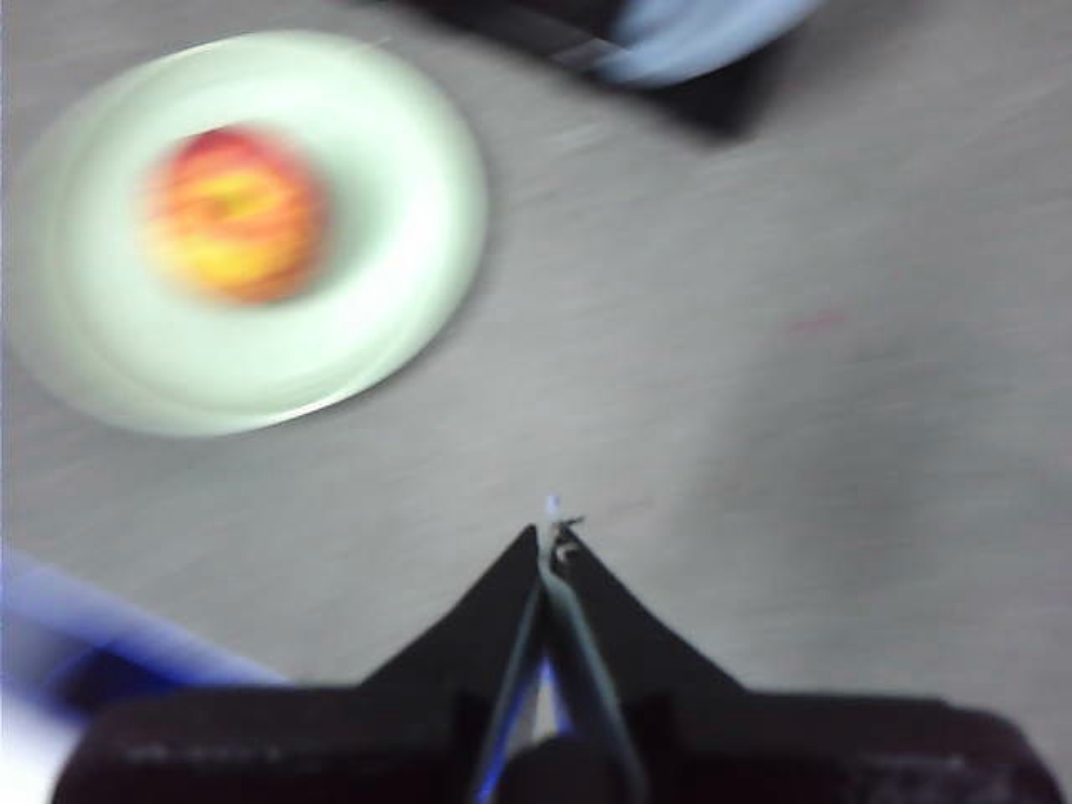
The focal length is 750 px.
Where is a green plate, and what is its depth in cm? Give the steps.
Location: (151, 355)
Edge pixels: (196, 49), (288, 418)
Size in pixels = √((288 - 196)² + (418 - 49)²) = 380 px
Physical size ≈ 19.2 cm
Depth = focal length · physical size / size in pixels = 750 · 19.2 / 380 = 37.9 cm
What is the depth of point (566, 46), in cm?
39.8
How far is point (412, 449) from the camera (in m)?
0.35
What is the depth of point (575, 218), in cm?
39.2
